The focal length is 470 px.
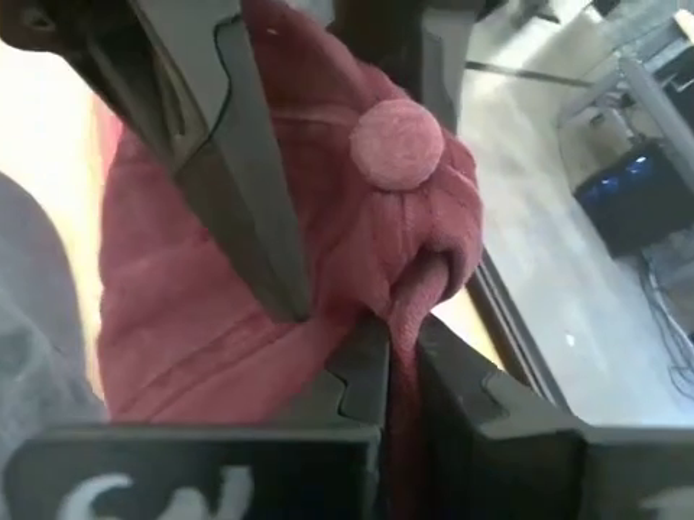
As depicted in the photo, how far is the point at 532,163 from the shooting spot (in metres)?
2.52

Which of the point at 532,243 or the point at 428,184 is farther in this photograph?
the point at 532,243

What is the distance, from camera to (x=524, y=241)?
2.15 m

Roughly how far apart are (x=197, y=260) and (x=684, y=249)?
10.168 ft

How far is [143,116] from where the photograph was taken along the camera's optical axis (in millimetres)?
87

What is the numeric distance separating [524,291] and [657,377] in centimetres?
89.8

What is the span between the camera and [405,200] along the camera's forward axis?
99mm

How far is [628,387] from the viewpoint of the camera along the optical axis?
6.829 ft

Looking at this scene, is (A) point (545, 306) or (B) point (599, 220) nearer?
(A) point (545, 306)

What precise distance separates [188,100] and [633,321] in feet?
9.00

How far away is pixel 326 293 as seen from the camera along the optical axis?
107 mm

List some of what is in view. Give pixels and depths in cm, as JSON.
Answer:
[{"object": "top button", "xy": [393, 143], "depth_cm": 9.6}]

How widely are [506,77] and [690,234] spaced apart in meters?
1.34

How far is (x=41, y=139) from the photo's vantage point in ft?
1.05

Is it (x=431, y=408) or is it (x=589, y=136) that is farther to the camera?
(x=589, y=136)

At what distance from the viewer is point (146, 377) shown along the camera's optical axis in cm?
12.4

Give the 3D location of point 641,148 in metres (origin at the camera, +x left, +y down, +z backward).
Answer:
(-1.524, -0.581, -2.432)

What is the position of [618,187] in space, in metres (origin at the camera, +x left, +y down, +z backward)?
(-1.434, -0.386, -2.486)
